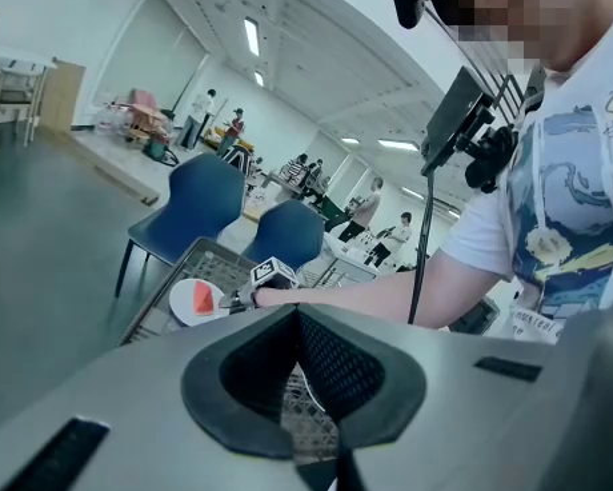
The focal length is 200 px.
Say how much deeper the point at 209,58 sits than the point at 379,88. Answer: 1.48 meters.
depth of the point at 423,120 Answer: 2.47 meters.
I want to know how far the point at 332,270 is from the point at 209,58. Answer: 6.59 meters.
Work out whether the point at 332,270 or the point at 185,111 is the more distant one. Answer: The point at 185,111.
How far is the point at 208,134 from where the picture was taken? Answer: 5.09 meters.
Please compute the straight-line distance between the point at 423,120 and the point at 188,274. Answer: 3.47 meters.
